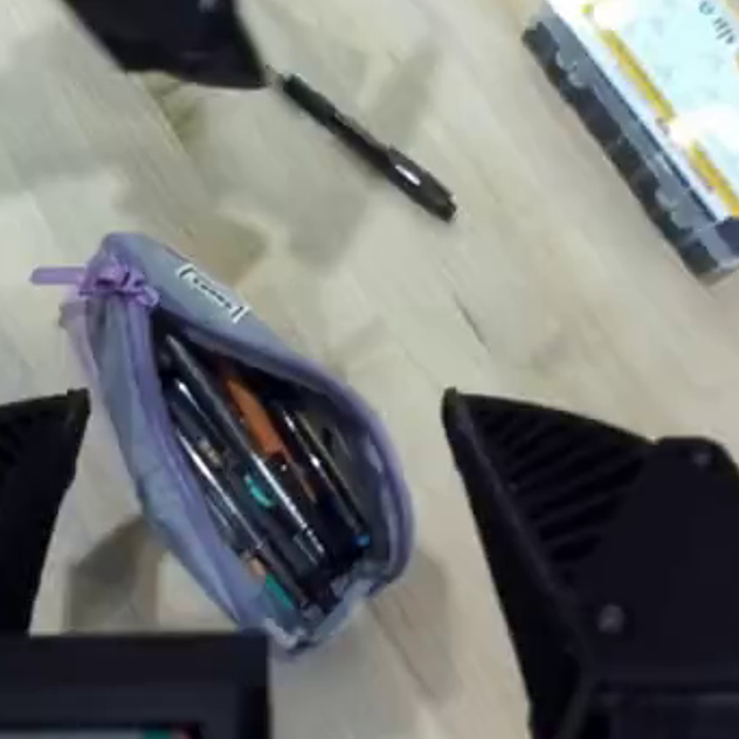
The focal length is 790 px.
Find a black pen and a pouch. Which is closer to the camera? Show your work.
Black pen: pixel (390, 163), depth ~ 46.8 cm
Pouch: pixel (145, 294), depth ~ 35.0 cm
Compare the depths: 35.0 < 46.8
Answer: pouch
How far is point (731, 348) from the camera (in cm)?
46.6
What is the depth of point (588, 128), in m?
0.49
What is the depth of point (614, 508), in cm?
13.6
